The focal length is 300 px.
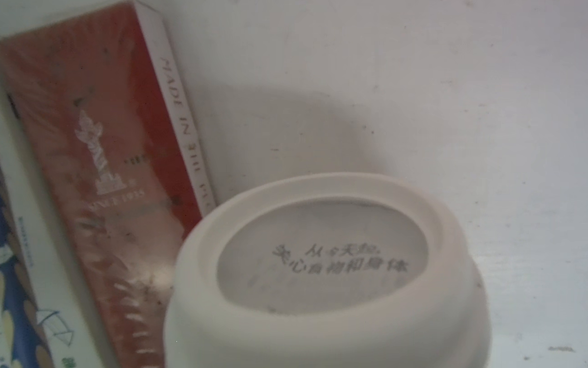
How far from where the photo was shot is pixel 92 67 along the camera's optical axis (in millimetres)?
98

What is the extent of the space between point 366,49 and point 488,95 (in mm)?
44

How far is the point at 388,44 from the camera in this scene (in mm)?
96

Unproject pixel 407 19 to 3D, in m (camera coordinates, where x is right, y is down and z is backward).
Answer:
(0.037, -0.050, -0.094)

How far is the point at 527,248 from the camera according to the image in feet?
0.33

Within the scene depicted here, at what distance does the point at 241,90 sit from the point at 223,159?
24 mm

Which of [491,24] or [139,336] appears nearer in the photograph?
[491,24]

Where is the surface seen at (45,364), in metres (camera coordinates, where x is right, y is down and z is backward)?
(-0.084, 0.058, -0.119)

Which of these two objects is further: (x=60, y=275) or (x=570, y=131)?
(x=60, y=275)

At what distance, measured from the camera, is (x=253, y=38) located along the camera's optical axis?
0.340 ft

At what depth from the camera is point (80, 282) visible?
113mm

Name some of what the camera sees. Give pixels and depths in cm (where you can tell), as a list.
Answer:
- red box [105,174]: 10.4 cm
- small yogurt cup [326,311]

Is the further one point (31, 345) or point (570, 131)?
point (31, 345)

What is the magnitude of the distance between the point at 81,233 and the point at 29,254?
0.02 metres

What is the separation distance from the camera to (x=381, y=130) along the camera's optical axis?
0.10 m

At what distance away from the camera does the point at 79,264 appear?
0.11 meters

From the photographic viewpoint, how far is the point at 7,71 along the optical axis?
103 mm

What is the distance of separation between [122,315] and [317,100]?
9.4 cm
